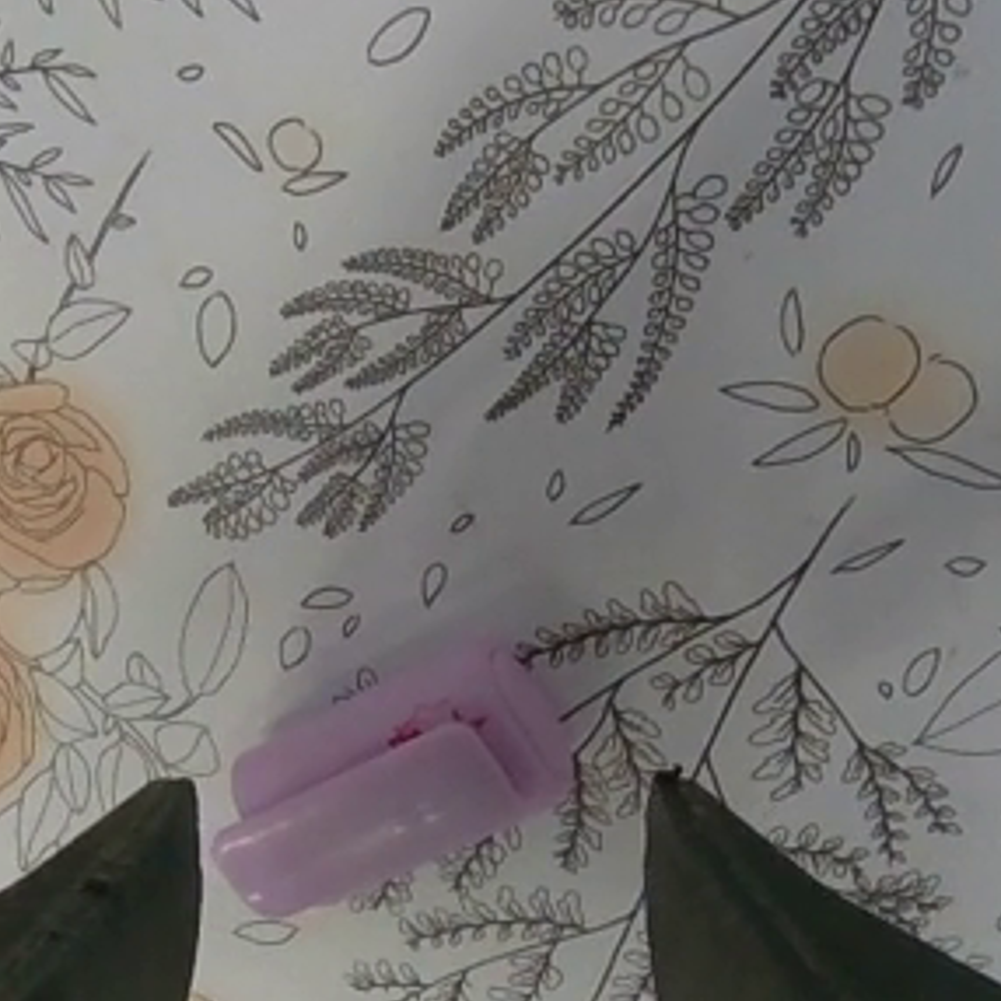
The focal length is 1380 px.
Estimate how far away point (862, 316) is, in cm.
14.8
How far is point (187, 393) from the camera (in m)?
0.168
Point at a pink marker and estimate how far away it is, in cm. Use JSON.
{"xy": [446, 754], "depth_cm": 16.3}
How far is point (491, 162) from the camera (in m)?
0.149
